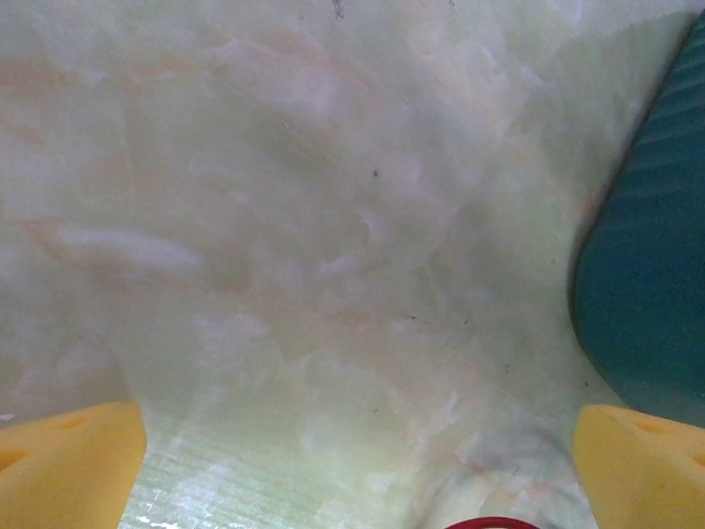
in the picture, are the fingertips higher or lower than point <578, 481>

The fingertips are higher in the picture.

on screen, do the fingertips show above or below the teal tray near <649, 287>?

The fingertips appear below the teal tray near <649, 287> in the picture.

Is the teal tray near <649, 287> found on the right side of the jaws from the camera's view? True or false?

True.

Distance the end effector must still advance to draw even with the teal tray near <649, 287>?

5.7 cm or so.

